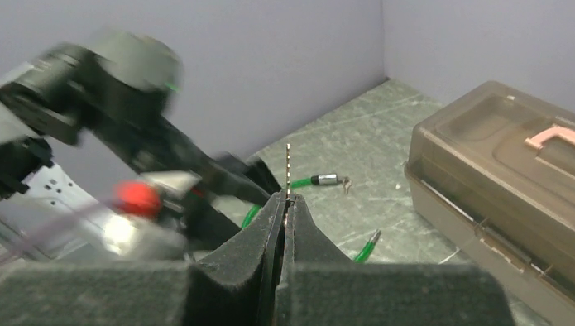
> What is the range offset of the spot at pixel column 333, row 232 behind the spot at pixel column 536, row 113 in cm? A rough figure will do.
Approximately 19cm
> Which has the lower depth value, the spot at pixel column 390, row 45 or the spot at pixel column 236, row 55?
The spot at pixel column 236, row 55
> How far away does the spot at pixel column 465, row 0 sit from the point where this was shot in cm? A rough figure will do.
Approximately 71cm
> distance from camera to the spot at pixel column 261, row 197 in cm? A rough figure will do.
Approximately 34cm
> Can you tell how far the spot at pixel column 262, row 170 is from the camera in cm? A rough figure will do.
Approximately 38cm
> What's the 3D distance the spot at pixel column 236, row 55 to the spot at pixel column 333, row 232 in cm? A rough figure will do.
Approximately 45cm
